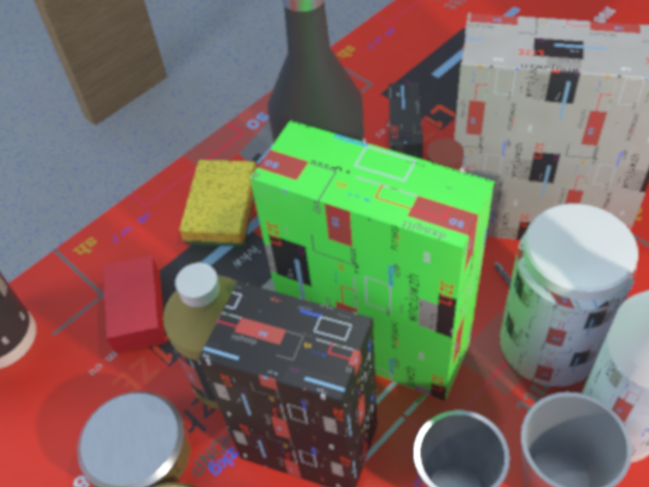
Q: I need to know which is nearer the camera, pixel [639, 451] or the box @ [405, 119].
a. pixel [639, 451]
b. the box @ [405, 119]
A: a
Q: Looking at this photo, what's the depth of the block @ [133, 305]?
a. 40.2 cm
b. 70.3 cm
A: b
Q: Tell me the distance between the camera and pixel [489, 249].
a. 34.6 cm
b. 74.7 cm
A: b
Q: Estimate how far from the lens pixel [24, 142] is.
a. 222.3 cm
b. 412.8 cm
A: a
Q: Are the camera and pixel [496, 131] separated by more than 120 cm?
a. No
b. Yes
A: a
